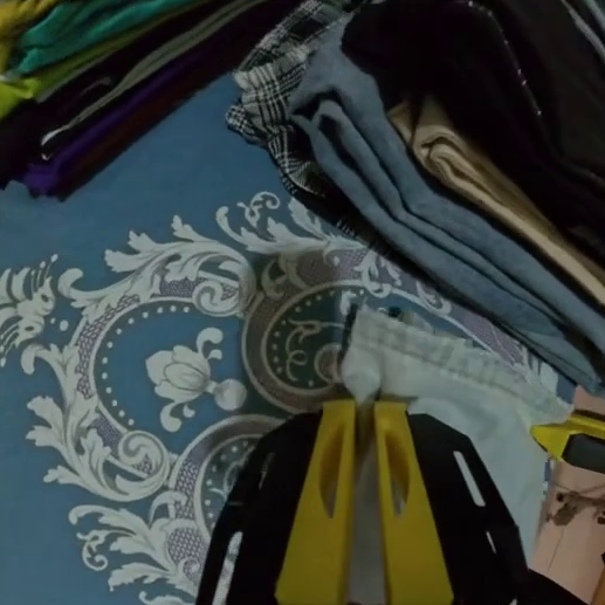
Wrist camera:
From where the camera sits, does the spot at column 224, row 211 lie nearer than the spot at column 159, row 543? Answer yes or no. no
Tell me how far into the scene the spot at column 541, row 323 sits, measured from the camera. 22.9 cm
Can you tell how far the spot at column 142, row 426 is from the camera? 19.5 cm
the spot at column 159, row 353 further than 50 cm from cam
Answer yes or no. no
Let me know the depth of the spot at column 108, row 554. 15.9 cm
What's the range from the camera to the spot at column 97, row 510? 16.9 cm
